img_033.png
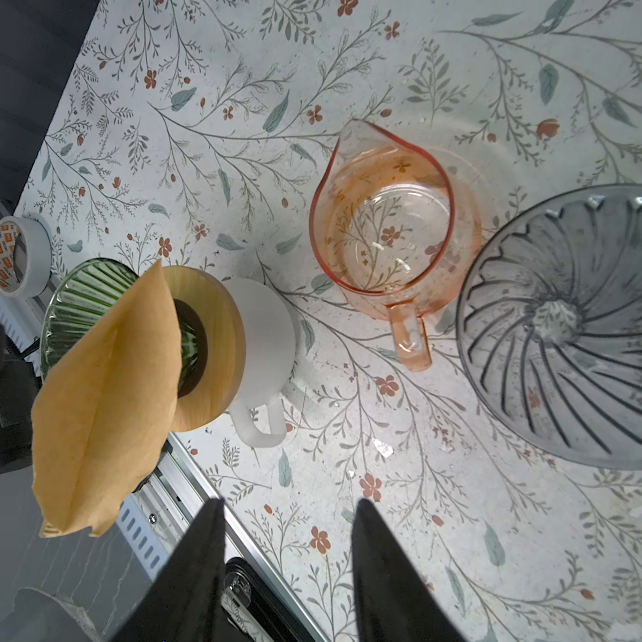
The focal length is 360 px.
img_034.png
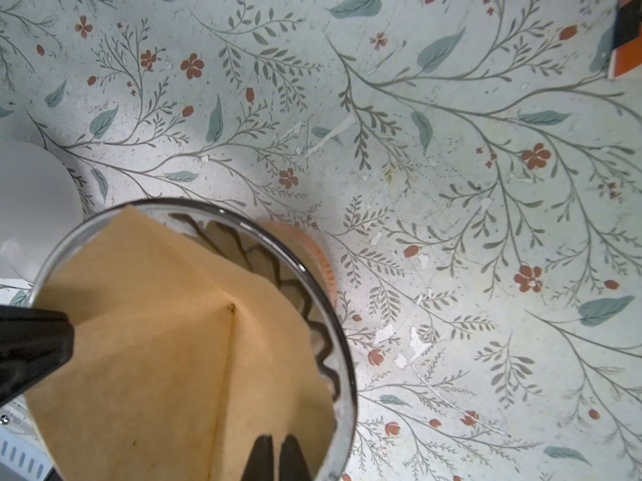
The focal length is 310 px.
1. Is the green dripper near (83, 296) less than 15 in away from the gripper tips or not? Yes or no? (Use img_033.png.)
yes
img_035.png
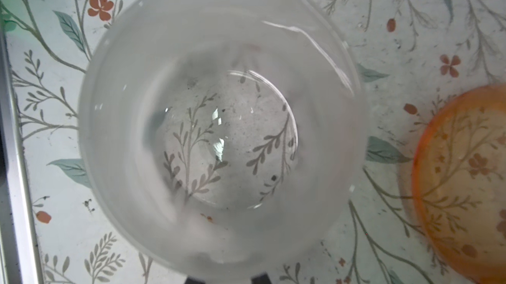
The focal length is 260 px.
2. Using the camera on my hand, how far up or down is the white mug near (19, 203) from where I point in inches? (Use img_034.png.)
1.3 in up
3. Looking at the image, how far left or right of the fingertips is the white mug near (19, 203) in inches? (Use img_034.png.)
6.6 in to the left
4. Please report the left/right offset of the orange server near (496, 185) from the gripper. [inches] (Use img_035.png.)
6.3 in to the right
